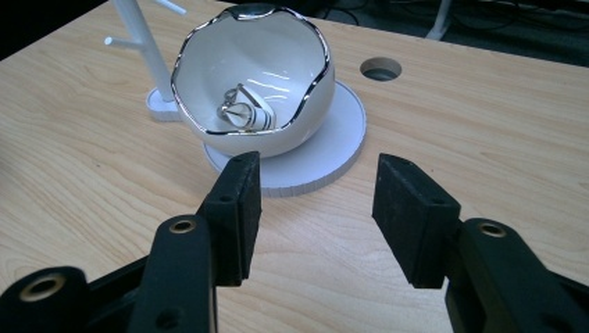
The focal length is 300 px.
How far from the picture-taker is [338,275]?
0.226 metres

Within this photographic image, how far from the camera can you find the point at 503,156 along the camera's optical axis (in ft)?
0.910

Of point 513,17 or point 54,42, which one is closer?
point 54,42

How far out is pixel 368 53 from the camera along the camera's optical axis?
39.5cm

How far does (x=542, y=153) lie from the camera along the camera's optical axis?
276 millimetres

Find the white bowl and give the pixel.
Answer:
[253,83]

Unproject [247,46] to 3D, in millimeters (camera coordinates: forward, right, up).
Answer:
(300, -46, 119)

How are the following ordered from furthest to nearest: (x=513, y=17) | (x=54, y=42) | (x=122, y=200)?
(x=513, y=17)
(x=54, y=42)
(x=122, y=200)

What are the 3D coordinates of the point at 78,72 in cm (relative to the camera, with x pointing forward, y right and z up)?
(43.5, -31.3, 13.6)

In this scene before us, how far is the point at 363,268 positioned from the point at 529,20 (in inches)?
77.70

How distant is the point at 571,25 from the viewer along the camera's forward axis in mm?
1500

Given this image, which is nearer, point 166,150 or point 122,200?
point 122,200

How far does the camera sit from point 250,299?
22.2cm

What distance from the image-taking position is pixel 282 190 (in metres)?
0.266

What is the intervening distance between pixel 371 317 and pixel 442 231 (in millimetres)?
160

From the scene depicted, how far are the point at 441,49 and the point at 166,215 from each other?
14.94 inches

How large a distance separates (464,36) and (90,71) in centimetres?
168.5

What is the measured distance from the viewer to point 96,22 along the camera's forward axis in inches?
20.79
